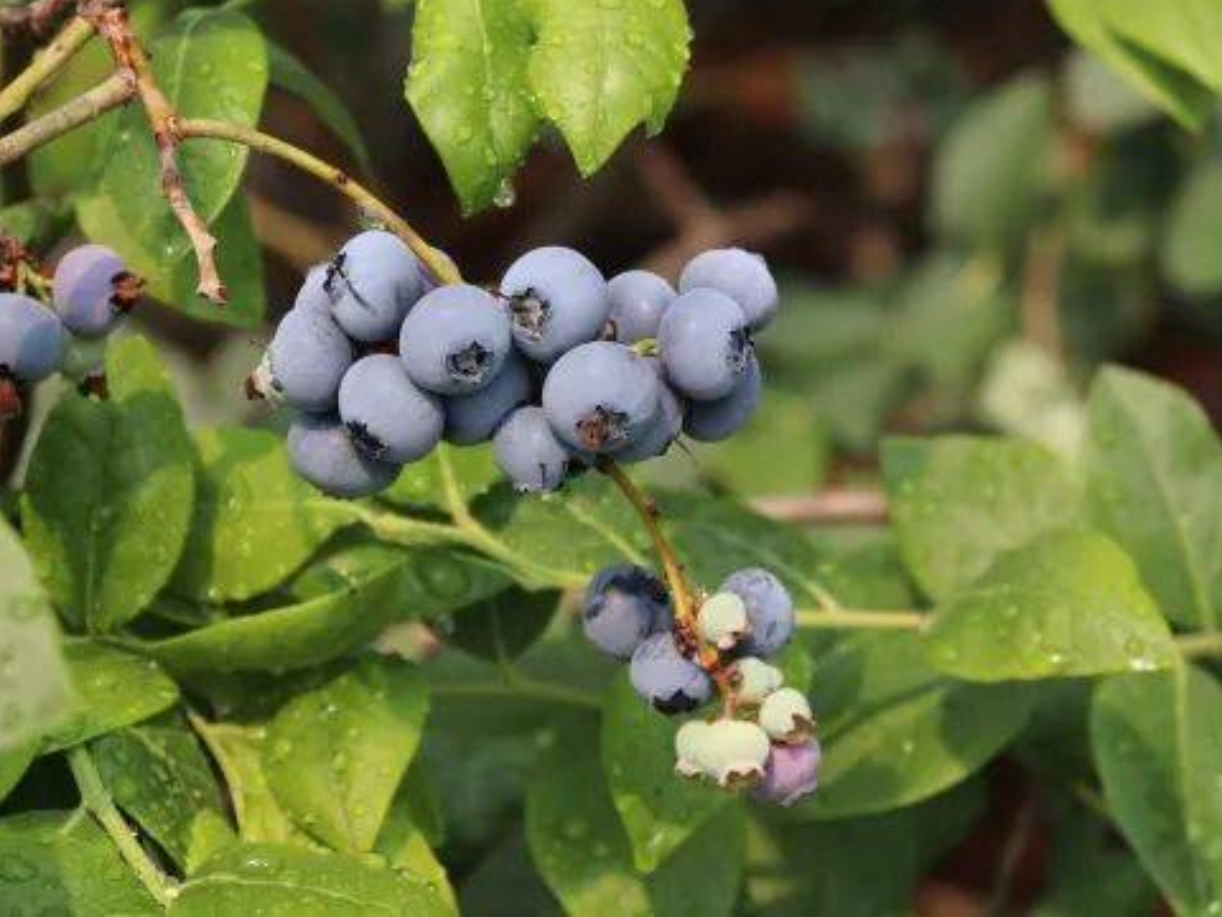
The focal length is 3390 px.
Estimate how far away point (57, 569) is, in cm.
51.5
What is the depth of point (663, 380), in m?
0.453
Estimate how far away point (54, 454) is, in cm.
51.0
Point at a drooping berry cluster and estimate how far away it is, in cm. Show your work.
Pixel: (510, 365)
Opposite edges: (255, 380), (754, 350)
Size in the image = √((754 - 255)² + (380 - 350)²) = 500 px
True size ≈ 6.6 cm
Depth = focal length · true size / size in the image = 3390 · 6.6 / 500 = 44.7 cm
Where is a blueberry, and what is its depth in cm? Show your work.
Pixel: (553, 301)
Opposite edges: (548, 360), (558, 248)
Size in the image = √((558 - 548)² + (360 - 248)²) = 112 px
True size ≈ 1.5 cm
Depth = focal length · true size / size in the image = 3390 · 1.5 / 112 = 45.4 cm
